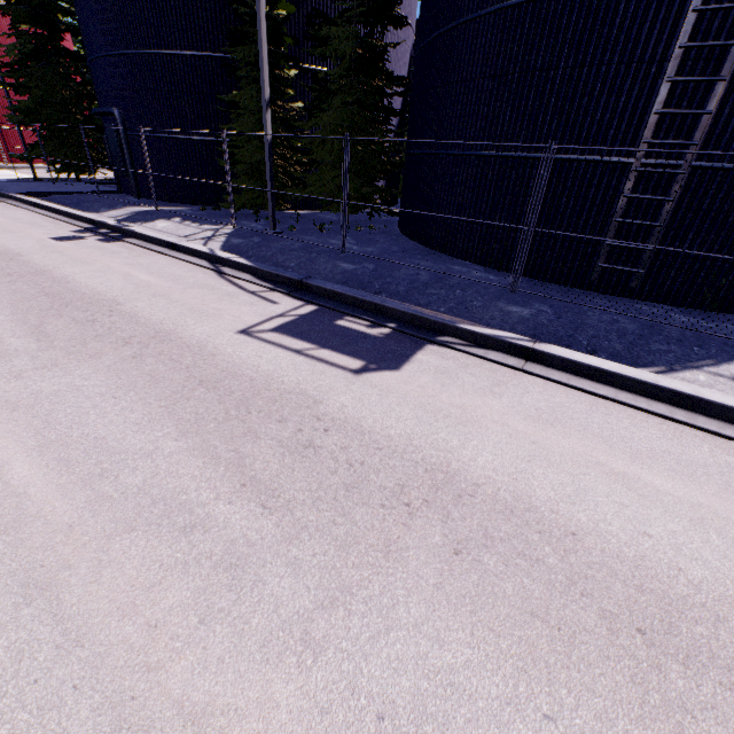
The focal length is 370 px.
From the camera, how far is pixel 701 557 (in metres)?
3.07

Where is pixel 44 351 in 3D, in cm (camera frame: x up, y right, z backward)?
(22, -466, -530)

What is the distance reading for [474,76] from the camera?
32.8ft

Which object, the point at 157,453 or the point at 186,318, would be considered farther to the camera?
the point at 186,318

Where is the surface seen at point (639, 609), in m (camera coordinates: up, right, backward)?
(-1.76, 1.98, -2.67)

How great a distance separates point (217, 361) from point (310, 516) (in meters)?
3.10

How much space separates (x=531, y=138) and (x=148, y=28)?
17.2m

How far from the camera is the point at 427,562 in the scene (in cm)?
288

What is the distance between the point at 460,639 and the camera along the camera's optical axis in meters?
2.42

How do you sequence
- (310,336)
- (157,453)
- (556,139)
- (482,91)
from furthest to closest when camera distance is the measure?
(482,91) > (556,139) > (310,336) > (157,453)

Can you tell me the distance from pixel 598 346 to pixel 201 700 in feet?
24.3

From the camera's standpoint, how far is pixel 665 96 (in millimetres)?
7492

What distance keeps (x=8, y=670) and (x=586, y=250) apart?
449 inches

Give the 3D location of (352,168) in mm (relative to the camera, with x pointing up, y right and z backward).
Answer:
(8002, -576, -14758)

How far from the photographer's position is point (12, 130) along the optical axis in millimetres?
34594

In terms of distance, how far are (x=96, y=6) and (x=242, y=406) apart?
22650 mm

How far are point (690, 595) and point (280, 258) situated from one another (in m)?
10.7

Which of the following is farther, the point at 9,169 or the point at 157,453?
the point at 9,169

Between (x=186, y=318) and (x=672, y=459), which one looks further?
(x=186, y=318)

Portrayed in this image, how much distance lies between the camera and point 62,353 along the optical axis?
17.3ft

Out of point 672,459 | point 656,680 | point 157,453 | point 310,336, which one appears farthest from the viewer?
point 310,336

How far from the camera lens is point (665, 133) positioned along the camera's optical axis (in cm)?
769

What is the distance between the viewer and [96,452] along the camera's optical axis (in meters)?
3.66
